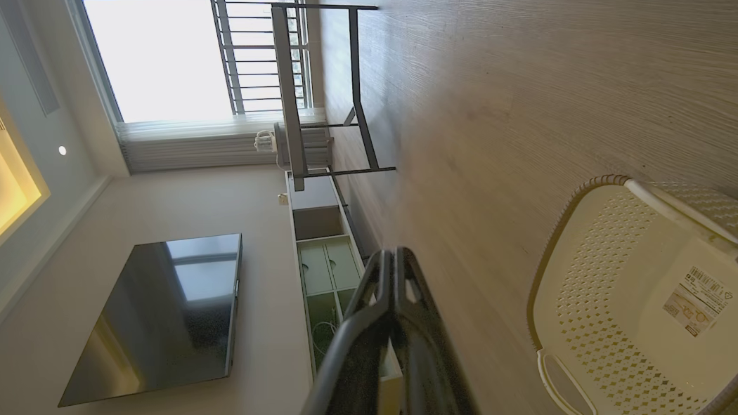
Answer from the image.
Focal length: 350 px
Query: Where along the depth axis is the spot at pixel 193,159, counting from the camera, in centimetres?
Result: around 346.2cm
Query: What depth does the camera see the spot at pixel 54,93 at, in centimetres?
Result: around 285.5cm
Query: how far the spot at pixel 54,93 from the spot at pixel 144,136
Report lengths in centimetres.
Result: around 70.0cm
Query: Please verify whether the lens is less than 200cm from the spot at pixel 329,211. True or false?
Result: false
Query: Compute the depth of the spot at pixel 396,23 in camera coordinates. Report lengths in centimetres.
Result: around 132.3cm
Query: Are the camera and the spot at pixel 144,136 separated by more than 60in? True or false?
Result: true
